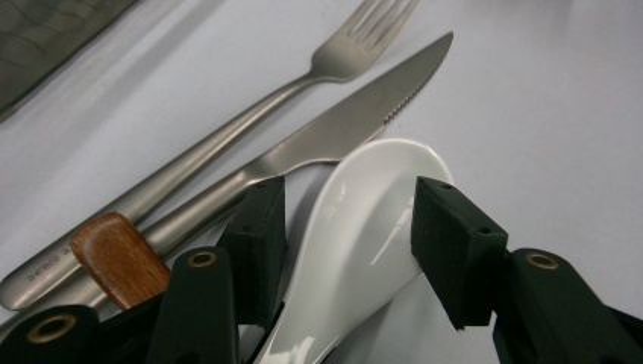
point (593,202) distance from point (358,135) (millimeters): 101
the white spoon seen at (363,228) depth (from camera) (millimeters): 99
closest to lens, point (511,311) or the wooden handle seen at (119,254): point (511,311)
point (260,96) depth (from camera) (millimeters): 137
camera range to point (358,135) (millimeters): 131
